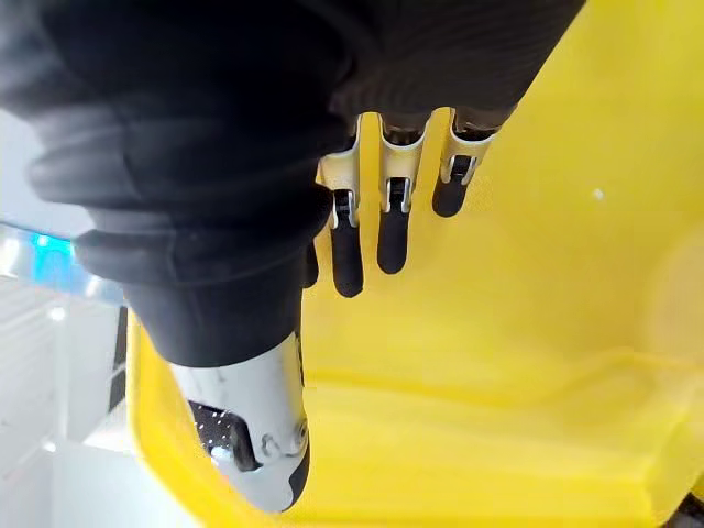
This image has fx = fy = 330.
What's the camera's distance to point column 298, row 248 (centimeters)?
5.8 centimeters
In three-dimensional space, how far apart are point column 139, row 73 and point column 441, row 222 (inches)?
5.5 inches
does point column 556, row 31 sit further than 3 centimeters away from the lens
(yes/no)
yes
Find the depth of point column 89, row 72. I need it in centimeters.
3.6 centimeters
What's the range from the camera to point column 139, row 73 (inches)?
1.5 inches
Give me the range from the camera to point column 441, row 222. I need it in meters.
0.158 meters
